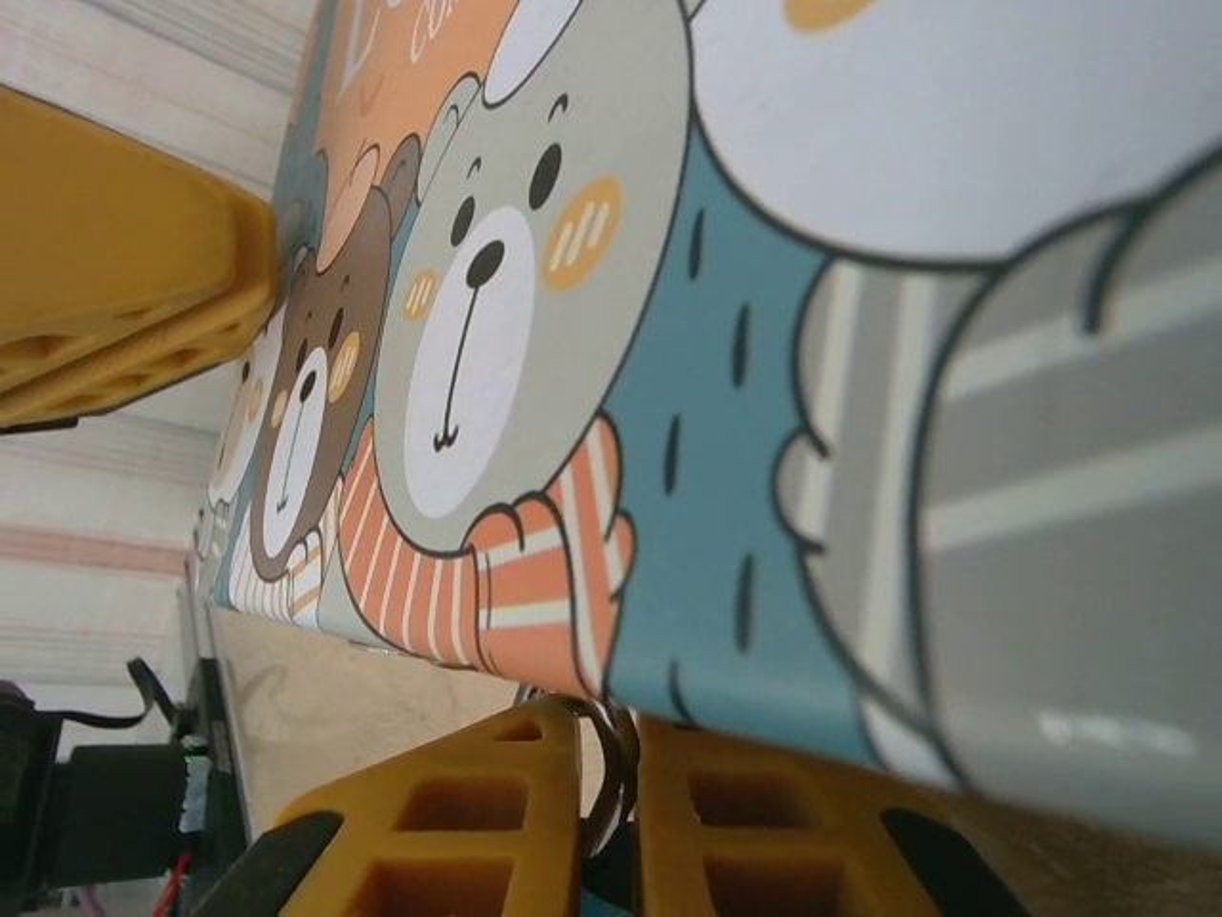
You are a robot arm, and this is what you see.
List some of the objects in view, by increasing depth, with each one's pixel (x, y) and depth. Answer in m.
- cartoon bear box: [482, 526]; 0.047 m
- cartoon bear box: [333, 316]; 0.092 m

